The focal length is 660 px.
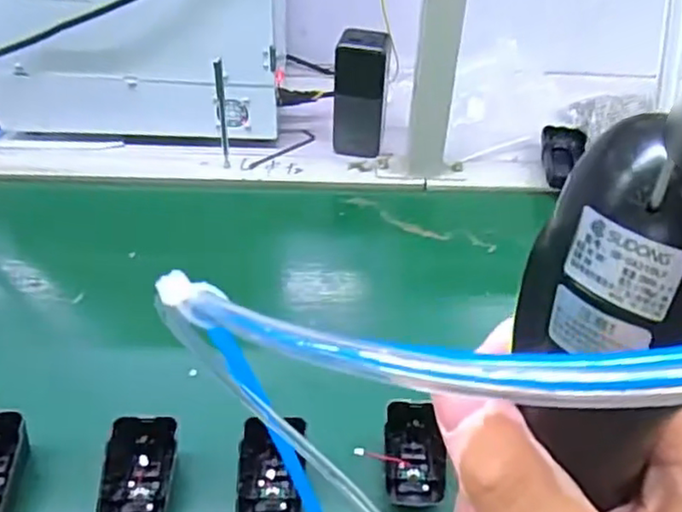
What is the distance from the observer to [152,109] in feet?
2.32

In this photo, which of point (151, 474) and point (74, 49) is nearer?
point (151, 474)

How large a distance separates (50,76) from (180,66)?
0.13m

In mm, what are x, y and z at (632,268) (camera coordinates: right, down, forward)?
(59, 2, 128)

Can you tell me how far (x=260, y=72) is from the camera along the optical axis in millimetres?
690

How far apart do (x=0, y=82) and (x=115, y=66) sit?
0.12 m

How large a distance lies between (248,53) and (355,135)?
0.466 ft

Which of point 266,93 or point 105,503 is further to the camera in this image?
point 266,93

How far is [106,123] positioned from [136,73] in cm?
6.6

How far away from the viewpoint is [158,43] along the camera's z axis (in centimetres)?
68.5

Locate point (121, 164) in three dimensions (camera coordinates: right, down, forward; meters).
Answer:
(-0.226, -0.095, 0.695)

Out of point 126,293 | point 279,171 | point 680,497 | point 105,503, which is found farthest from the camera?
point 279,171

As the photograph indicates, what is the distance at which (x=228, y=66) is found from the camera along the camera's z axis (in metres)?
0.69

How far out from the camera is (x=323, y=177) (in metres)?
0.72

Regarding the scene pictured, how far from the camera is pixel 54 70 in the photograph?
0.69m

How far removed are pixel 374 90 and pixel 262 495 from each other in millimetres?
440

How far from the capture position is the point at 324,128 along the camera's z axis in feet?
2.58

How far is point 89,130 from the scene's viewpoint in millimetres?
731

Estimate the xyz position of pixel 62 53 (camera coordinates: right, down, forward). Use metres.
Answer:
(-0.281, -0.205, 0.686)

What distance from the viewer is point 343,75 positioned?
0.69 metres

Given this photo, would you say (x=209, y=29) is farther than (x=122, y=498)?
Yes

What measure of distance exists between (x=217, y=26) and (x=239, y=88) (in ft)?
0.21

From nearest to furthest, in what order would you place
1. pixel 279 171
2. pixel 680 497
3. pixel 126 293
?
pixel 680 497, pixel 126 293, pixel 279 171
